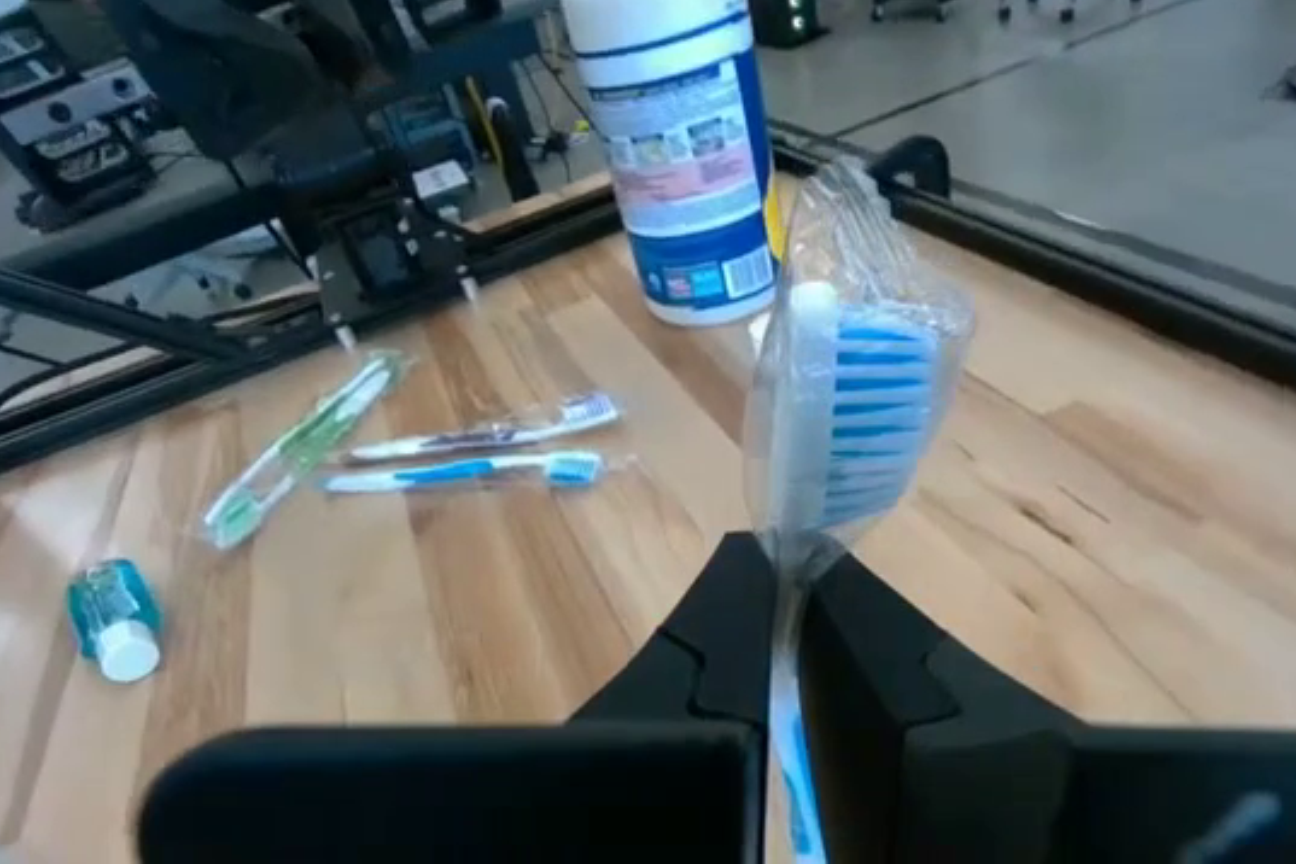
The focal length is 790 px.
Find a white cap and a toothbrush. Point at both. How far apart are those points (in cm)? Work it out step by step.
White cap: at (129, 643), depth ~ 37.7 cm
Toothbrush: at (573, 466), depth ~ 43.7 cm
Difference across the image ~ 22.2 cm
Depth difference = 43.7 - 37.7 = 6.0 cm
Straight-line distance = sqrt(difference across the image**2 + depth difference**2) = sqrt(22.2**2 + 6.0**2) = 23.0 cm
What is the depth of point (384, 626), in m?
0.375
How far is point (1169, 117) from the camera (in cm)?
284.1
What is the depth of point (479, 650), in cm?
35.0
